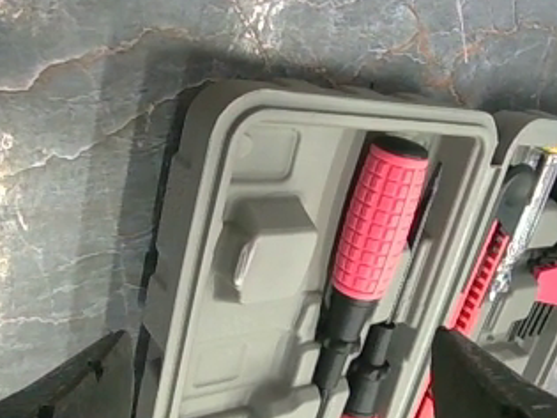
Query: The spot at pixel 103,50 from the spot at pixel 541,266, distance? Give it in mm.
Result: Roughly 241 mm.
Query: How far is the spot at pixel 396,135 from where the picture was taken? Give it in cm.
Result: I'd say 24.0 cm.
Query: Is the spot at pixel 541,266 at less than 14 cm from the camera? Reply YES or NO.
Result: NO.
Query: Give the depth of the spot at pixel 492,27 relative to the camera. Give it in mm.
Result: 260 mm or so.
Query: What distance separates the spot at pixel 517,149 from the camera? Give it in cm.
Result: 27.1 cm, roughly.
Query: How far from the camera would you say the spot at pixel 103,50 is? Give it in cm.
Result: The camera is 17.6 cm from the spot at pixel 103,50.
